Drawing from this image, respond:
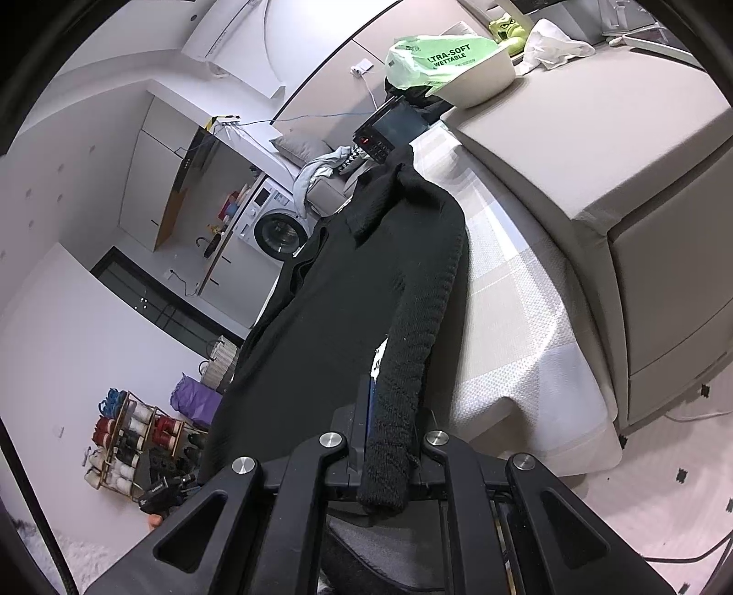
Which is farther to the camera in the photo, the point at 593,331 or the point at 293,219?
the point at 293,219

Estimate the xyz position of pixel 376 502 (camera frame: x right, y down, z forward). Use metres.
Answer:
(-0.001, 0.057, 0.072)

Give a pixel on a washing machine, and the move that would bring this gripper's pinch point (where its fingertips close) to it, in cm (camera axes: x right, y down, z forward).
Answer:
(274, 224), offset (-91.0, -82.5, 212.0)

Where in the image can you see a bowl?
(481, 77)

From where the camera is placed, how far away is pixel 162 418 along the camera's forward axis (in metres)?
1.402

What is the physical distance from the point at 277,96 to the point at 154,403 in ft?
9.815

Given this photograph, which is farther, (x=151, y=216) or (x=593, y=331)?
(x=151, y=216)

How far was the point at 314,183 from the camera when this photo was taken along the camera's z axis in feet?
5.676

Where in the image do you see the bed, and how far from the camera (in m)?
[526,330], 0.140 m

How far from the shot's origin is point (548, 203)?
0.363 feet

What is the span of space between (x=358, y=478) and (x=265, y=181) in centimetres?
240.8

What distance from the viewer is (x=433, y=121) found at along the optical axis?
1095 millimetres

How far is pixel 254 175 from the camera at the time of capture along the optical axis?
2.053 m

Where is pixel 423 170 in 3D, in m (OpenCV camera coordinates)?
(0.076, -0.250, 0.437)

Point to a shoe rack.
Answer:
(133,444)

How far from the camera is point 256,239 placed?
7.622 ft

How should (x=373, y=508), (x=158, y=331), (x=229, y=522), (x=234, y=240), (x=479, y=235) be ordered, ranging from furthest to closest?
(x=234, y=240), (x=158, y=331), (x=479, y=235), (x=373, y=508), (x=229, y=522)

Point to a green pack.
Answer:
(430, 57)

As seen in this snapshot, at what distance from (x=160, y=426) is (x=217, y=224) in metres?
2.459

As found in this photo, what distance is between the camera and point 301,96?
204.4 centimetres

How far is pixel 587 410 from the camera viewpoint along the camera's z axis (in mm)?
141

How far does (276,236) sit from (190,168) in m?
1.339

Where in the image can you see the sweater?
(347,293)
